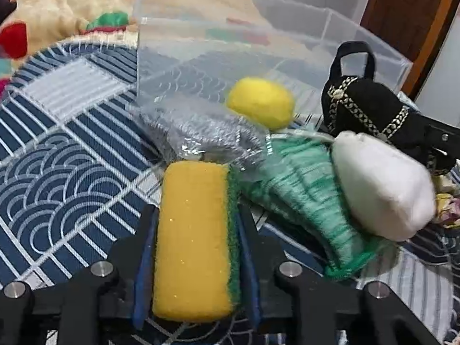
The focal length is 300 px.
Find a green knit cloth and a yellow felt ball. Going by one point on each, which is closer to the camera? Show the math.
Green knit cloth: pixel (302, 194), depth: about 16.1 cm
Yellow felt ball: pixel (259, 103), depth: about 18.7 cm
Compare the depths: 16.1 < 18.7
Closer to the camera: green knit cloth
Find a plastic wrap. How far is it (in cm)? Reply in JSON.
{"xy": [211, 132], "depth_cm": 14.8}
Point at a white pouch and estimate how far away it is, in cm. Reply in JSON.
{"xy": [384, 189], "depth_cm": 11.9}
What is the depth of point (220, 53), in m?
0.201
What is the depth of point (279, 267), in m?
0.074
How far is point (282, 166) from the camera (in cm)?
17.6
